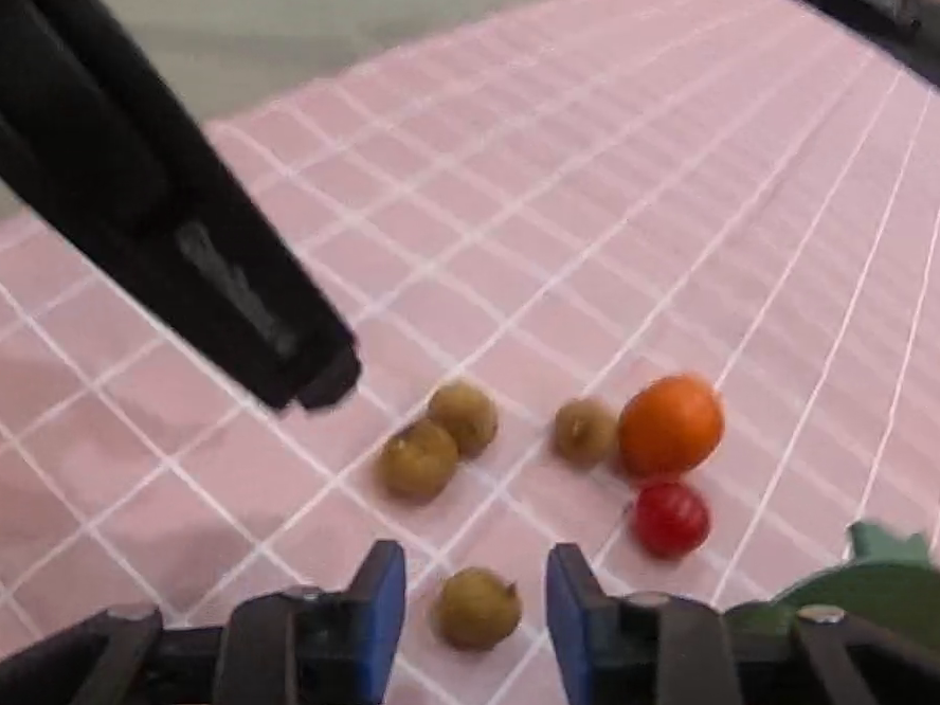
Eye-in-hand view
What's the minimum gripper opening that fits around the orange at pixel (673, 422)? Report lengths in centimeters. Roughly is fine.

4

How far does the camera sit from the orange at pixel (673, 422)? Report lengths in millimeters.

303

